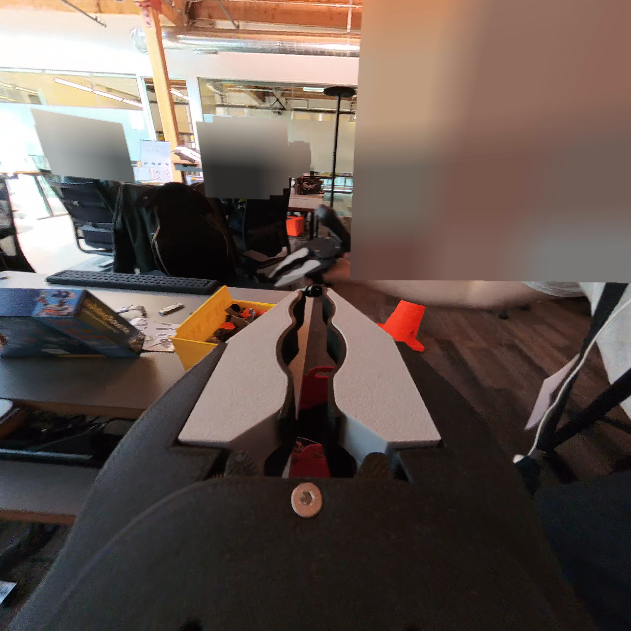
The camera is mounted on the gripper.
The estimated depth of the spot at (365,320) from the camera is 10.7 cm.
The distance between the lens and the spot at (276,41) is 412.4 cm.
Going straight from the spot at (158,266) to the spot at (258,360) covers 158.5 cm.
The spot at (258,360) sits 8.8 cm from the camera.
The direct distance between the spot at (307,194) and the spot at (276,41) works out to 240.5 cm.
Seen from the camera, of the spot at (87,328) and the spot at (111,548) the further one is the spot at (87,328).
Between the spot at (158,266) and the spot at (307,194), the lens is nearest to the spot at (158,266).
